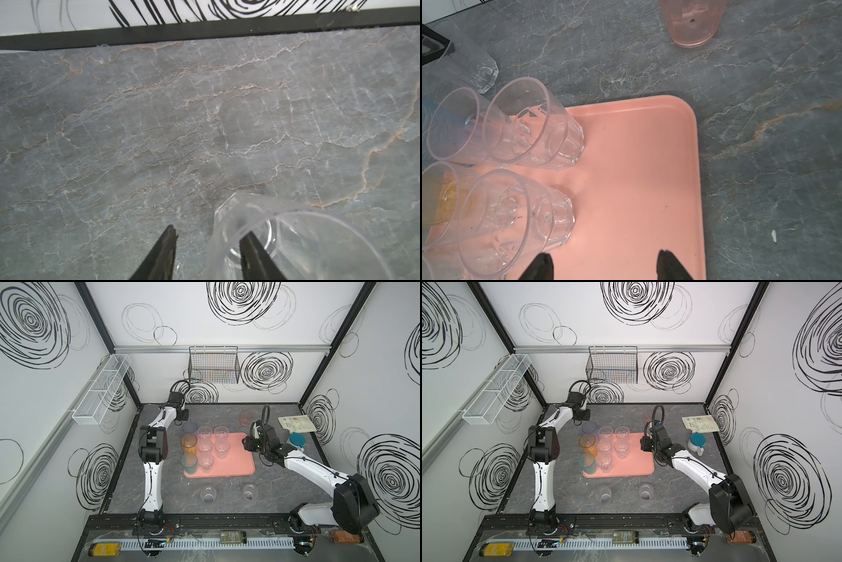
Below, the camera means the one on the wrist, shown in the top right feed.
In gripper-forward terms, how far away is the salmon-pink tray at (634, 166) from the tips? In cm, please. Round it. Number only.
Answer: 14
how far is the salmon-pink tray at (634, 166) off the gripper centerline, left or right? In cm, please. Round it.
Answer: right by 4
